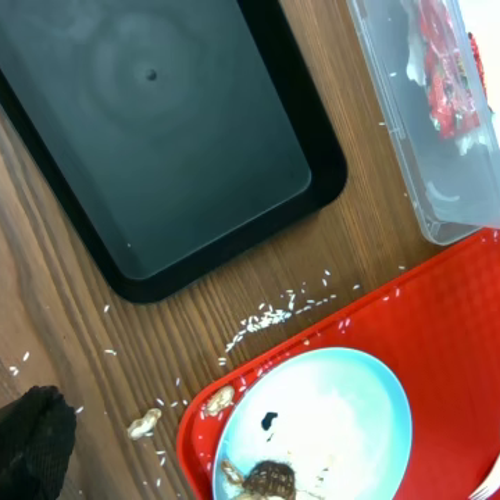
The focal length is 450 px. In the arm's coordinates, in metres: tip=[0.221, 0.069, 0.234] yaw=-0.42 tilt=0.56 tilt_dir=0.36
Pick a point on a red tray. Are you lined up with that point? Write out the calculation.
Red tray: at (459, 324)
Going straight down, the gripper lands at: (143, 272)
Gap right in the image: about 0.300 m
Gap up in the image: about -0.063 m
Image right, in the arm's axes = (cos(yaw), sin(yaw)) = (cos(-0.42), sin(-0.42)) = (0.913, -0.408)
Image up, in the arm's axes = (-sin(yaw), cos(yaw)) = (0.408, 0.913)
Move = gap right * image right + gap up * image up = 0.300 * (0.913, -0.408) + (-0.063) * (0.408, 0.913) = (0.248, -0.180) m
Target = tip + move = (0.221, 0.069) + (0.248, -0.180) = (0.469, -0.111) m
Distance to move = sqrt(0.248^2 + (-0.180)^2) = 0.306 m
Lined up (within 0.02 m)? 0.306 >= 0.02, so no
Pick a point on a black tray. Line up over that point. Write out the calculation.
Black tray: at (156, 92)
Going straight down, the gripper lands at: (143, 272)
Gap right in the image: about 0.009 m
Gap up in the image: about 0.127 m
Image right, in the arm's axes = (cos(yaw), sin(yaw)) = (cos(-0.42), sin(-0.42)) = (0.913, -0.408)
Image up, in the arm's axes = (-sin(yaw), cos(yaw)) = (0.408, 0.913)
Move = gap right * image right + gap up * image up = 0.009 * (0.913, -0.408) + 0.127 * (0.408, 0.913) = (0.060, 0.112) m
Target = tip + move = (0.221, 0.069) + (0.060, 0.112) = (0.281, 0.181) m
Distance to move = sqrt(0.060^2 + 0.112^2) = 0.127 m
Lined up already (within 0.02 m)? 0.127 >= 0.02, so no
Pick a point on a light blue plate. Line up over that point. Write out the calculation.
Light blue plate: at (332, 390)
Going straight down, the gripper lands at: (143, 272)
Gap right in the image: about 0.153 m
Gap up in the image: about -0.108 m
Image right, in the arm's axes = (cos(yaw), sin(yaw)) = (cos(-0.42), sin(-0.42)) = (0.913, -0.408)
Image up, in the arm's axes = (-sin(yaw), cos(yaw)) = (0.408, 0.913)
Move = gap right * image right + gap up * image up = 0.153 * (0.913, -0.408) + (-0.108) * (0.408, 0.913) = (0.096, -0.161) m
Target = tip + move = (0.221, 0.069) + (0.096, -0.161) = (0.317, -0.092) m
Distance to move = sqrt(0.096^2 + (-0.161)^2) = 0.187 m
Lined up already (within 0.02 m)? 0.187 >= 0.02, so no
